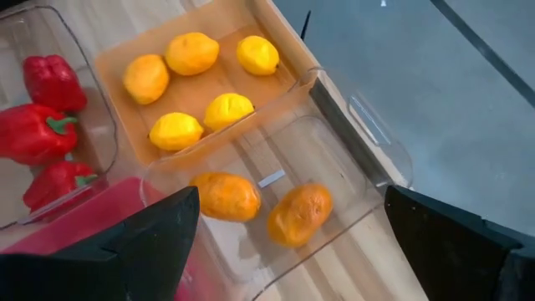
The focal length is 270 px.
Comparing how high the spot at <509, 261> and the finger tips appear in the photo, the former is lower.
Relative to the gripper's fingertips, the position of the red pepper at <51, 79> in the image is higher.
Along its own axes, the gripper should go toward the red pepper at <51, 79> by 12in left and 1in up.
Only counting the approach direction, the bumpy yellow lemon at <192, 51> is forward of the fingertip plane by 12in.
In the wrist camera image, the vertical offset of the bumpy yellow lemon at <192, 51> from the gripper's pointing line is 2in up.
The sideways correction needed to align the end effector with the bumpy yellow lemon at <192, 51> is 5in left.
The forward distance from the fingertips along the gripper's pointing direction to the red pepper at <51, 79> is 10in.
